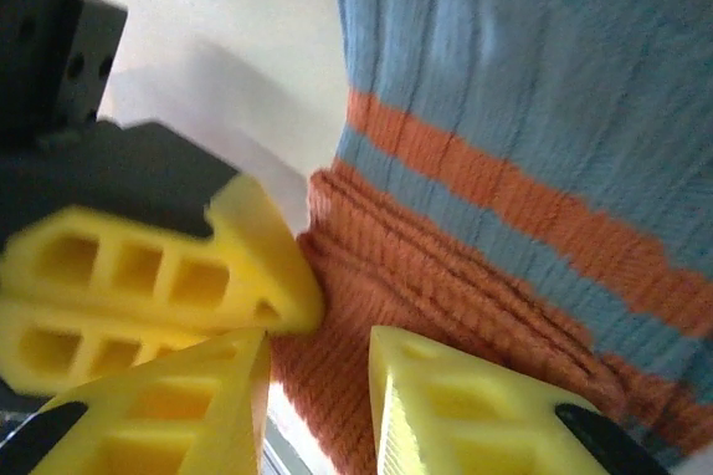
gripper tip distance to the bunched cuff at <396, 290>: 2.0 cm
